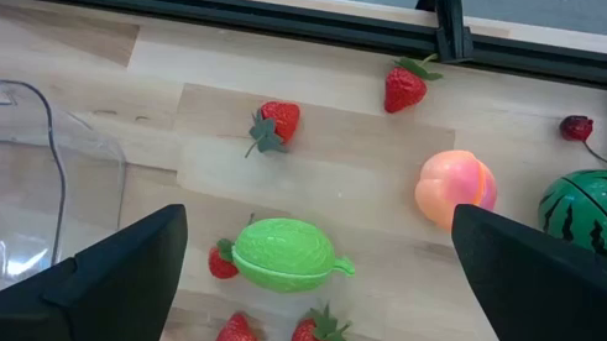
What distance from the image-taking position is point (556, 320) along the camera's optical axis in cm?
7.5

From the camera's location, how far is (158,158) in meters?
0.326

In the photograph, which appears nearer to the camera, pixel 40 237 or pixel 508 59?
pixel 508 59

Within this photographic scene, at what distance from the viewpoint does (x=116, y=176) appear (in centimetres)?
32.6

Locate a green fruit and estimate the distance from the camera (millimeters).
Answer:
[283, 256], 267 millimeters

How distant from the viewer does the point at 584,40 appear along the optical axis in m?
0.310

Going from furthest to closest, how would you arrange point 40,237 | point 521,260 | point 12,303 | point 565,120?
point 40,237, point 565,120, point 521,260, point 12,303

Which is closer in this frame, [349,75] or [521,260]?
[521,260]

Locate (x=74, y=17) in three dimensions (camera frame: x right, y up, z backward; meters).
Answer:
(-0.207, 0.138, -0.351)

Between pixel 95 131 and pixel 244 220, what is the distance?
149 millimetres

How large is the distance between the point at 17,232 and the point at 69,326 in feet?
1.101

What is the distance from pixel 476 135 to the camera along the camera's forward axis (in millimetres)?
310

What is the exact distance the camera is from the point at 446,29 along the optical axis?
29.5cm

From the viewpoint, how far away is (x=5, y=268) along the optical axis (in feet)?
1.053

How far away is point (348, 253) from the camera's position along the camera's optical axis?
304 mm

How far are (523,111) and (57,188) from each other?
378mm

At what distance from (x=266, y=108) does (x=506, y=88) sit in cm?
18.7

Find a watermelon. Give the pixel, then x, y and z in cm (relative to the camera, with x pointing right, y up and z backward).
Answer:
(600, 215), at (17.5, -2.7, -24.2)

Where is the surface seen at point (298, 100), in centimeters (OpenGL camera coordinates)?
(-0.4, 5.7, -32.5)
